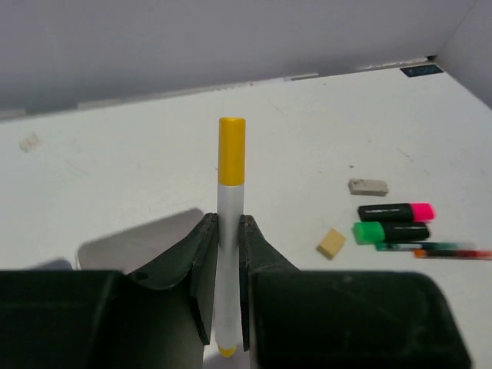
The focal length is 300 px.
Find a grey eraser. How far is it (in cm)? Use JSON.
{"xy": [368, 186], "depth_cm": 43.4}
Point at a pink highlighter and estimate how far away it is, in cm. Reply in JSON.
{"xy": [396, 212], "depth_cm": 40.6}
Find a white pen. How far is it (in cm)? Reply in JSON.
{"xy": [231, 192], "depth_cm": 13.7}
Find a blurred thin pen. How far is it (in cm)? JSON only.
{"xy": [438, 253], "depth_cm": 38.9}
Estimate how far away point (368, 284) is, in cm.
3.3
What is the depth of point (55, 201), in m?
0.372
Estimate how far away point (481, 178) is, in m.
0.487
